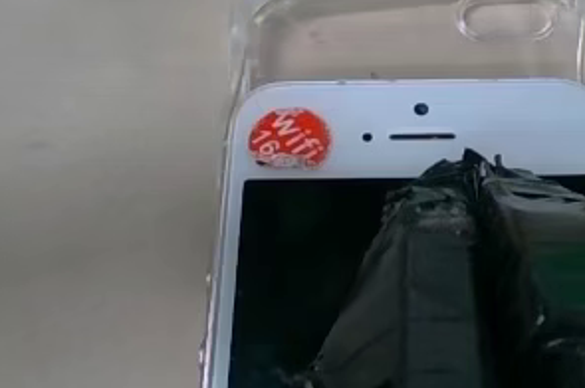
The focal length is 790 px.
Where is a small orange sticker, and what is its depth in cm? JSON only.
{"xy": [288, 139], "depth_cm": 11.0}
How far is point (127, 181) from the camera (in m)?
0.114
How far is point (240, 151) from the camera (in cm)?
10.9
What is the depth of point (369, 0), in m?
0.127
